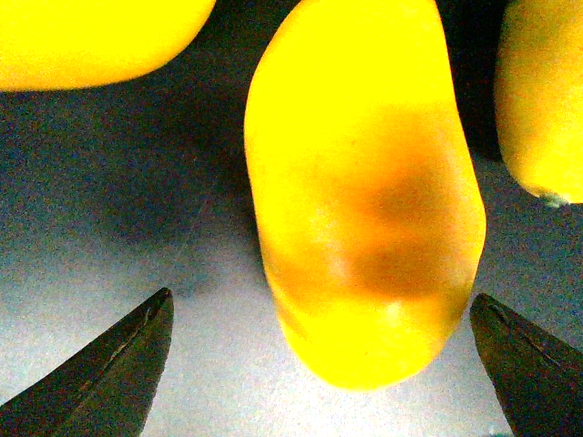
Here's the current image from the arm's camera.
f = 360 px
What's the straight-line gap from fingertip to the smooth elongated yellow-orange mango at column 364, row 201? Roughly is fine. 4 cm
